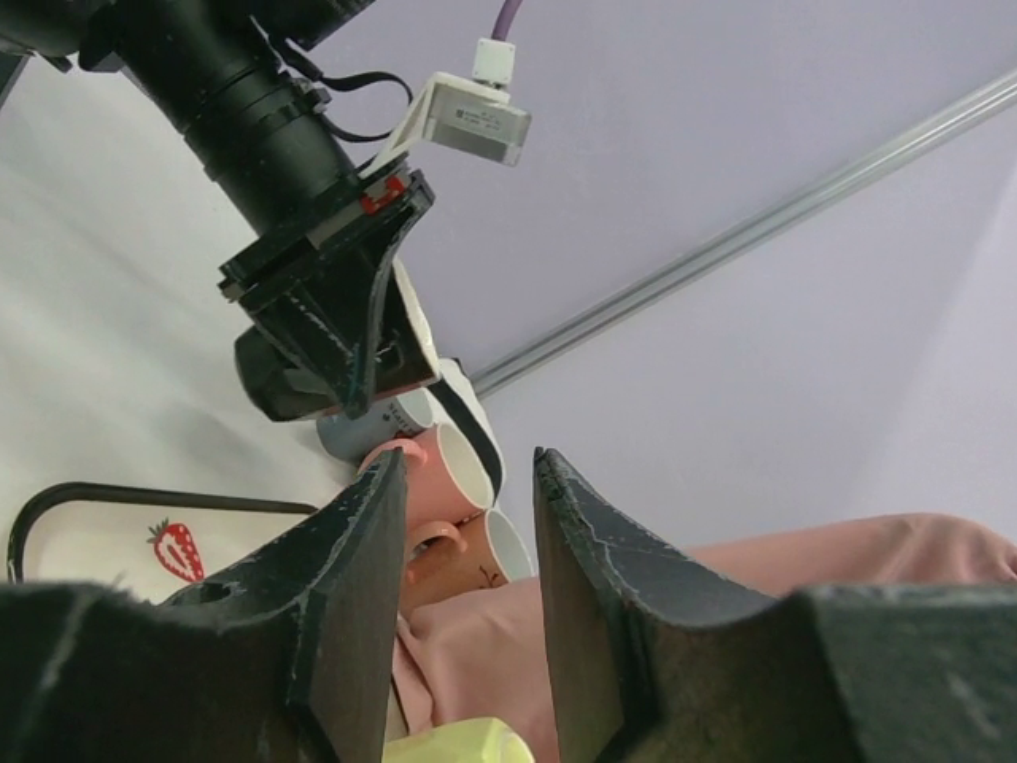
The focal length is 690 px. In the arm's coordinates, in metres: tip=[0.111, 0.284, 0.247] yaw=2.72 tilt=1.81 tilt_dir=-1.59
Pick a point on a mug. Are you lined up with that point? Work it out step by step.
Mug: at (448, 493)
Going straight down, the gripper lands: left of the picture
Gap right in the picture ≈ 0.179 m
Gap up in the picture ≈ 0.331 m
Picture right, in the arm's axes = (cos(yaw), sin(yaw)) = (cos(2.72), sin(2.72)) = (-0.912, 0.409)
Picture up, in the arm's axes = (-sin(yaw), cos(yaw)) = (-0.409, -0.912)
Move = gap right × picture right + gap up × picture up = 0.179 × (-0.912, 0.409) + 0.331 × (-0.409, -0.912) = (-0.299, -0.229) m
Goal = tip + move = (0.111, 0.284) + (-0.299, -0.229) = (-0.188, 0.055) m
Distance to move = √((-0.299)² + (-0.229)²) = 0.377 m
Lined up (within 0.02 m)? 0.377 ≥ 0.02, so no
